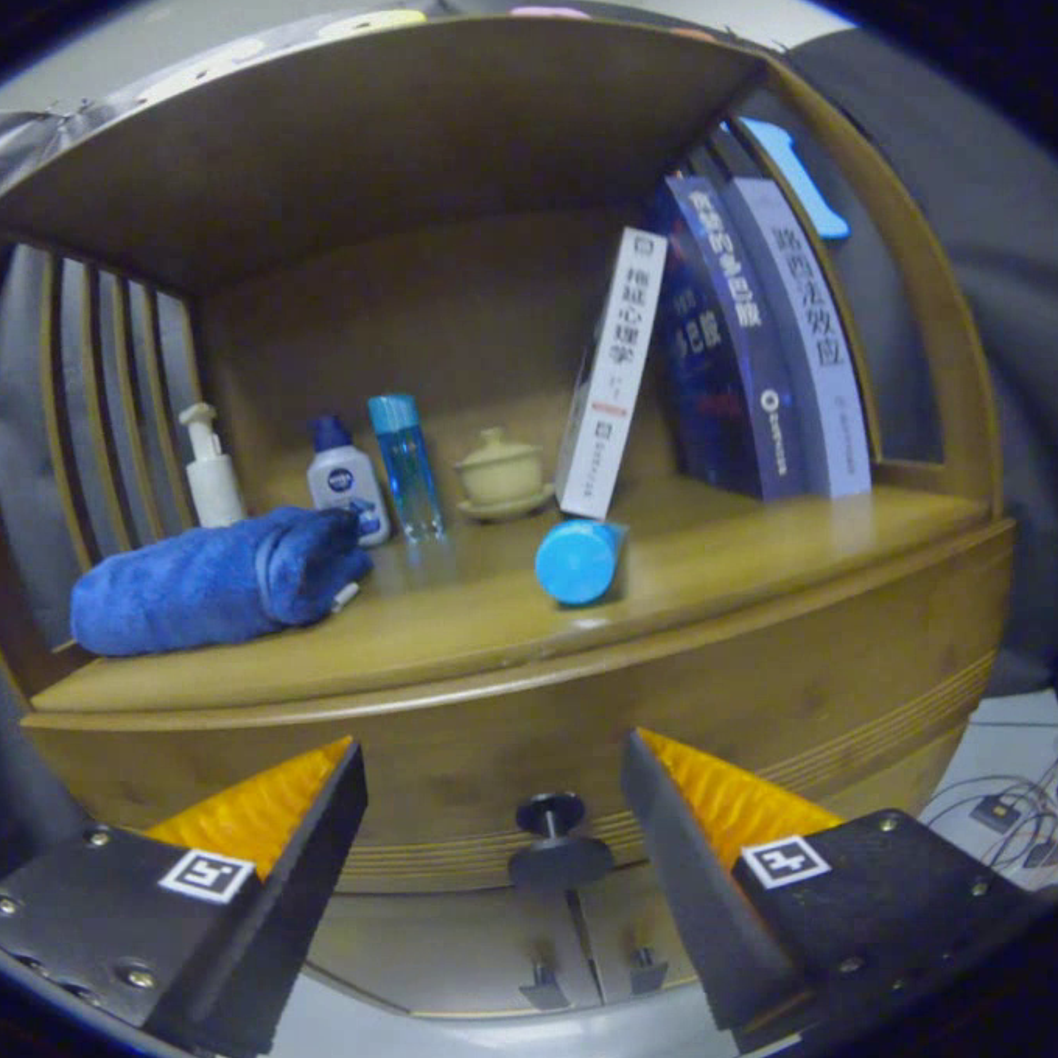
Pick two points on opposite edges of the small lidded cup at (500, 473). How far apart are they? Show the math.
True size ≈ 7.0 cm
Opposite edges: (459, 485), (542, 461)
Size in pixels = √((542 − 459)² + (485 − 461)²) = 86 px
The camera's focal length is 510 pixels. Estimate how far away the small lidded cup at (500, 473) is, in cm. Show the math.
Distance from the camera = focal length × true size / size in pixels = 510 × 7.0 / 86 = 41.5 cm
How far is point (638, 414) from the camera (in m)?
0.48
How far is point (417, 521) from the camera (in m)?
0.43
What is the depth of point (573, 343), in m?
0.47
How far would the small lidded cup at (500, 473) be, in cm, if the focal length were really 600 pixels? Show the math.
Distance from the camera = focal length × true size / size in pixels = 600 × 7.0 / 86 = 48.8 cm
